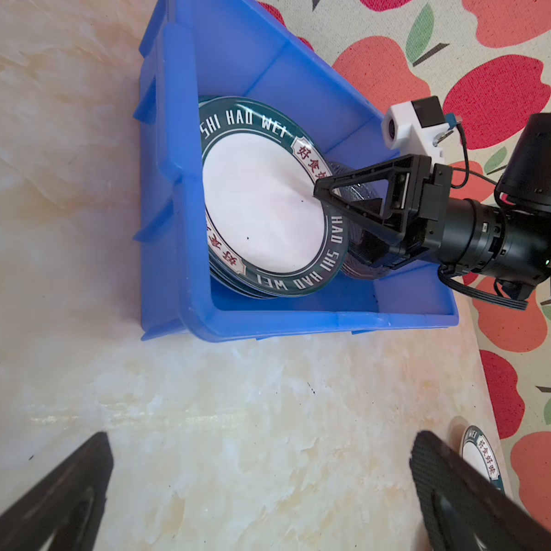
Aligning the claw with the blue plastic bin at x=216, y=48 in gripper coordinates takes 1.4 inches left and 5.0 inches up.
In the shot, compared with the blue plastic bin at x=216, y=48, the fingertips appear lower.
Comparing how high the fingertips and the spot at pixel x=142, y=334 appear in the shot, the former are lower.
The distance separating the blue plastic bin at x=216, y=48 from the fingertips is 11.2 inches.
